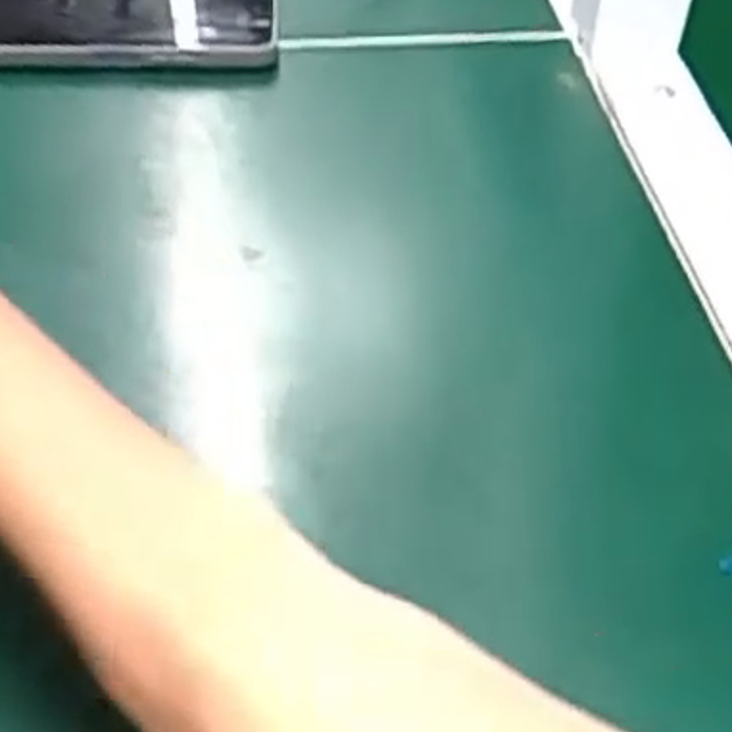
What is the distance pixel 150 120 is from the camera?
56.7cm

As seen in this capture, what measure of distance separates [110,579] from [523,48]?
15.03 inches

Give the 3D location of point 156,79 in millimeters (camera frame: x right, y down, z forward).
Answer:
(-93, -127, 581)

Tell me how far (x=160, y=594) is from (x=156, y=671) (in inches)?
0.69

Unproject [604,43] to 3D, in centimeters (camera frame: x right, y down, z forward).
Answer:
(10.1, -13.8, 57.3)

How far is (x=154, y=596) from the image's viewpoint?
297mm

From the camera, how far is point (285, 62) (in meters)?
0.595

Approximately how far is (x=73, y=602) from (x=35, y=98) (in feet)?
1.083

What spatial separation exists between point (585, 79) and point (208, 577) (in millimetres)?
364

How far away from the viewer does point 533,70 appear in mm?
604

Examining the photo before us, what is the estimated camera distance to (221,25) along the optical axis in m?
0.608

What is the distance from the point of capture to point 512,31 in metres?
0.611

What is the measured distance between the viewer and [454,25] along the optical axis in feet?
2.028

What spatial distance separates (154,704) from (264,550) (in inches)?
1.70

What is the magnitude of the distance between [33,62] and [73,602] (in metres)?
0.340

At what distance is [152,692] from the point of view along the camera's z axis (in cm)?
29.0

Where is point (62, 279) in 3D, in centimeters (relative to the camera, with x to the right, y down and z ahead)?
(-11.5, -3.3, 49.8)

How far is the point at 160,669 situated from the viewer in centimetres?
28.7
